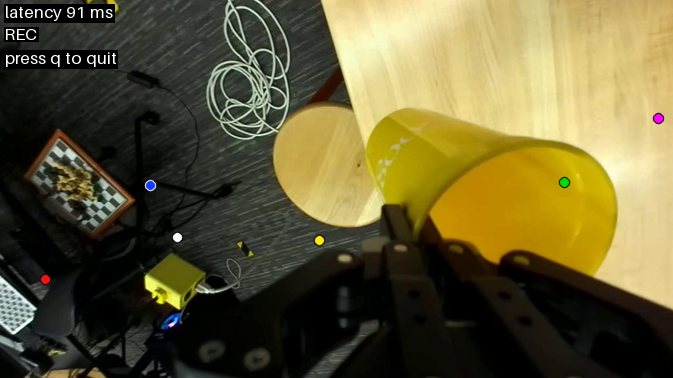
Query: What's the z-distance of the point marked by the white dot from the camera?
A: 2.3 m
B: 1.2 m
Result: A
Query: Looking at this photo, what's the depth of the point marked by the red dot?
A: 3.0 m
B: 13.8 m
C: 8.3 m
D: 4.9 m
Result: A
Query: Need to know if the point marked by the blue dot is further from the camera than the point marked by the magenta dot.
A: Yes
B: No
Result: A
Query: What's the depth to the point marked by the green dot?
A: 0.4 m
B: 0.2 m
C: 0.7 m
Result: B
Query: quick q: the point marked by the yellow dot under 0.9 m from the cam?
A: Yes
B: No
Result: B
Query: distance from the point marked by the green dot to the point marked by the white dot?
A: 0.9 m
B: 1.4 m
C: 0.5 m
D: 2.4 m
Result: D
